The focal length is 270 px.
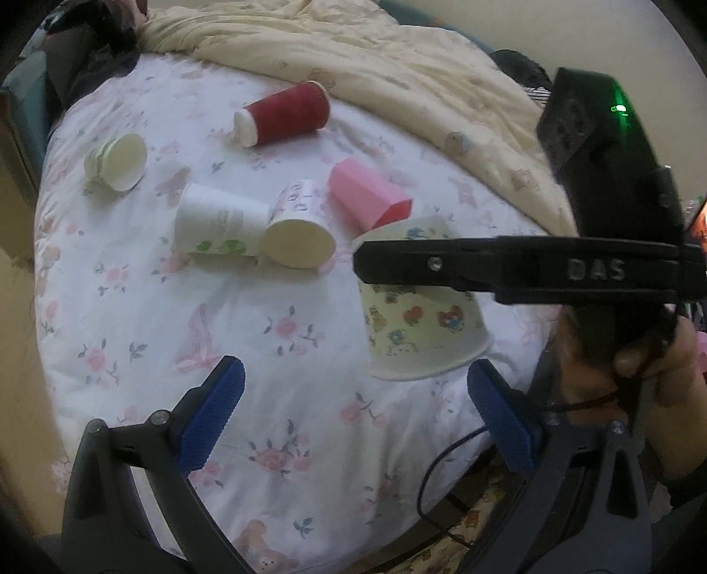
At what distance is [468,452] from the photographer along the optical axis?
9.07 inches

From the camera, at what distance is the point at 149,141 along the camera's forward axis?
0.28 m

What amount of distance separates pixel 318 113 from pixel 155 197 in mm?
257

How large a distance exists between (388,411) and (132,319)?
25.4 cm

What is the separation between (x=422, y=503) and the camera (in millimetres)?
193

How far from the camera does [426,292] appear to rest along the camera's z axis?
0.12 meters

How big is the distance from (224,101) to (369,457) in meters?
0.56

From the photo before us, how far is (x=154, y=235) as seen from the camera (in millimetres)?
233

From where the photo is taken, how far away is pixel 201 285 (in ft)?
0.76

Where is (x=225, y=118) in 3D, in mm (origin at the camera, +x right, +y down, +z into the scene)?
(-211, -267, 345)

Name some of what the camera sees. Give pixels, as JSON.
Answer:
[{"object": "cream quilt", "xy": [398, 58]}]

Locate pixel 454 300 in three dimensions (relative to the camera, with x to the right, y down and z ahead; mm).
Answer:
(45, 8, 117)

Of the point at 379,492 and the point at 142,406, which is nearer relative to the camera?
the point at 142,406

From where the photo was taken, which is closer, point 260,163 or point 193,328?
point 193,328

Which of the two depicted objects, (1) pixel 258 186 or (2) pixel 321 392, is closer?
(2) pixel 321 392

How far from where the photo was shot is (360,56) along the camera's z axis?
1.477 feet

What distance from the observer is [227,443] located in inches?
6.94

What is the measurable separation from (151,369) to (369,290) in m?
0.20
